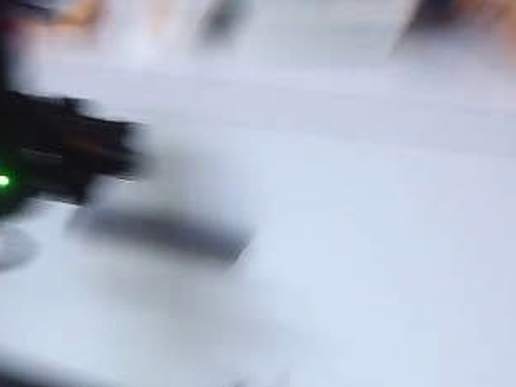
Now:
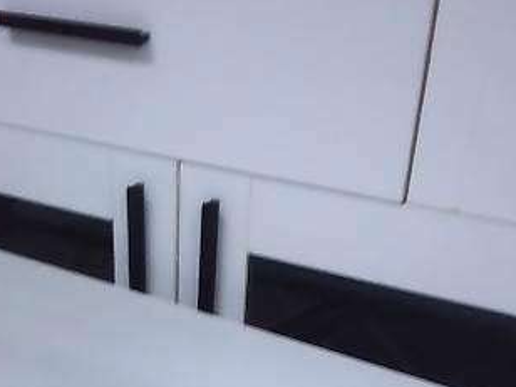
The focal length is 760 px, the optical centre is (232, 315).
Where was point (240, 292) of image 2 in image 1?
out of view
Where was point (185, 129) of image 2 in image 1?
[283, 349]
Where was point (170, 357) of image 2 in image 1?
out of view
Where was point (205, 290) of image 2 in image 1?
out of view
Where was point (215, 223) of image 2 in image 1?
out of view
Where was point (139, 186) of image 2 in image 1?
out of view
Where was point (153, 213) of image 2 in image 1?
out of view
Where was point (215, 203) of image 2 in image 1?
out of view
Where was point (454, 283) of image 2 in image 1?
out of view
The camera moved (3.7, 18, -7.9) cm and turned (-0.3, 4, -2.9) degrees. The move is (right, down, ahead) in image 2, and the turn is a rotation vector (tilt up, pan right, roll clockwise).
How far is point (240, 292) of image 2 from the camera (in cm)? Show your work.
Same point in image 1: out of view, so can't triangulate
Depth ≈ 68.5 cm
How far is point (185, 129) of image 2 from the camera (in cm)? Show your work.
Same point in image 1: (283, 349)
Lens distortion: small
With the camera's turn undone = (283, 349) rotated by (0.3, -4, 2.9) degrees = (228, 346)
Disparity in y = 346 - 129 = 217 px
Pixels from centre = 346 - 315 = 31 px
Depth = (focal length * move down - pixels from centre * move ahead) / disparity = (760 * 18 - 31 * (-7.9)) / 217 = (13680 - (-244.9)) / 217 = 13924.9 / 217 = 64.2 cm
